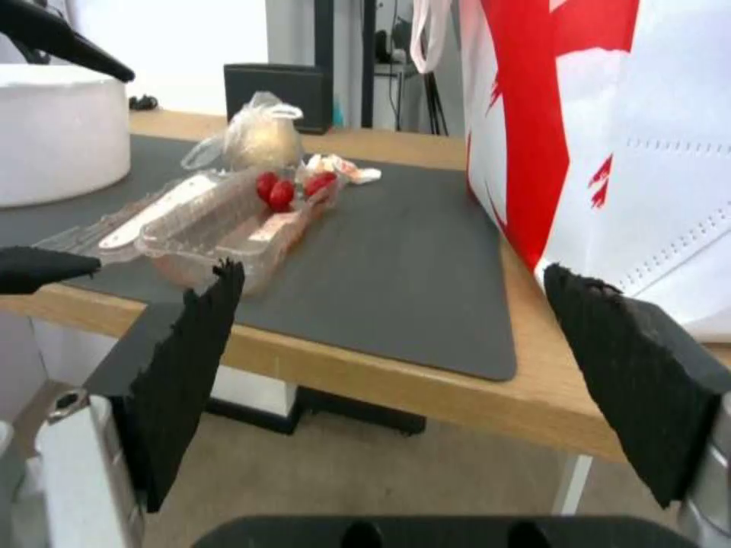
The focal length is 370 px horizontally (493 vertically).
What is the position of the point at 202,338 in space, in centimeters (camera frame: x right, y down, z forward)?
(-4.3, 1.3, 9.7)

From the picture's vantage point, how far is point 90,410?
67mm

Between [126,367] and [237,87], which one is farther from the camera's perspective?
[237,87]

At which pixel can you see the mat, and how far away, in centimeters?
(403, 259), 32.6 centimeters

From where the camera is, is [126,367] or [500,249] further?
[500,249]

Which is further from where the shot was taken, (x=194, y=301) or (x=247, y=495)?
(x=247, y=495)

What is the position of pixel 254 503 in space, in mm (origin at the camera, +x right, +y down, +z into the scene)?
(-322, 501, 1065)

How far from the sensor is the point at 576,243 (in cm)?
23.4

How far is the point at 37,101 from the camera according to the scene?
0.35 m

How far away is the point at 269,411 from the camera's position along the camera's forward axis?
4.076 feet

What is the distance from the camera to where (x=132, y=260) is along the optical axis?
0.989 ft

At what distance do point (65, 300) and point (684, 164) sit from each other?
412 mm

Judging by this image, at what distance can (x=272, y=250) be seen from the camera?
262 millimetres

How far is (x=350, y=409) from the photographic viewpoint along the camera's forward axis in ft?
4.23

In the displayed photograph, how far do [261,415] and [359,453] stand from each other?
13.42 inches

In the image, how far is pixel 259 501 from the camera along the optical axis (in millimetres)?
1069

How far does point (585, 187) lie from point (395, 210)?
0.21 metres

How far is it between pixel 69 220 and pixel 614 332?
1.443 feet
